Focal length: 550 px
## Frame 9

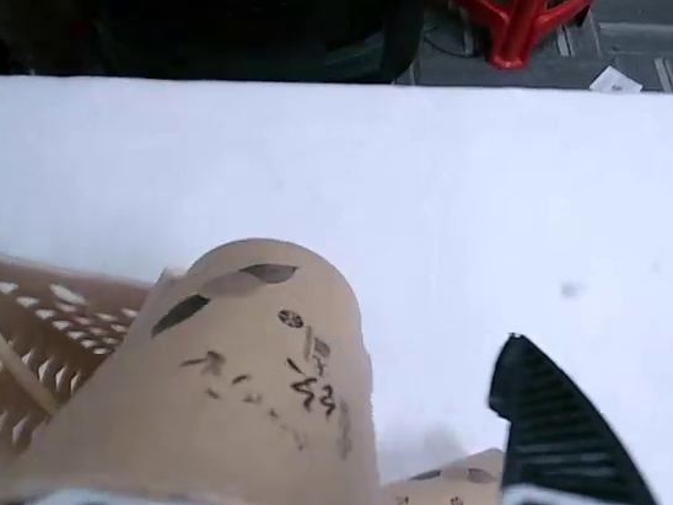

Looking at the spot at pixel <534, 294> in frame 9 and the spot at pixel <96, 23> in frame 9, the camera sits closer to the spot at pixel <534, 294> in frame 9.
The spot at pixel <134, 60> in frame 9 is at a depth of 67.4 centimeters.
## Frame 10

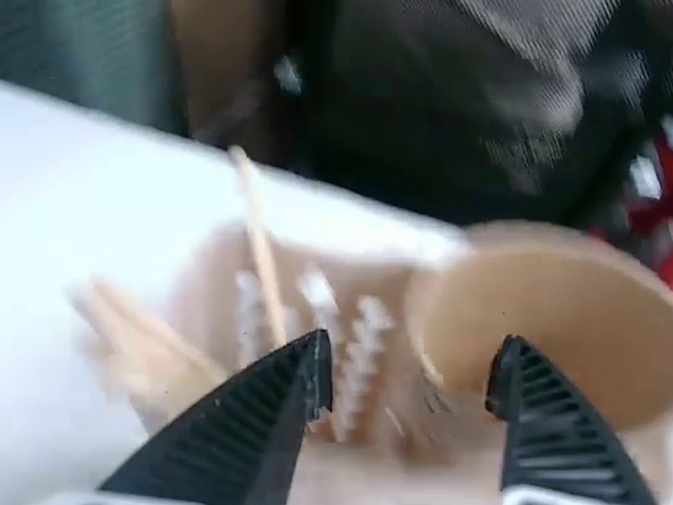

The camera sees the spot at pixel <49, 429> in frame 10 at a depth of 29.3 centimeters.
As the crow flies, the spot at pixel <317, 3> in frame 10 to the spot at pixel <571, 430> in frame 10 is 63.7 centimeters.
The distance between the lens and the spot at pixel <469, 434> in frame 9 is 30.5 centimeters.
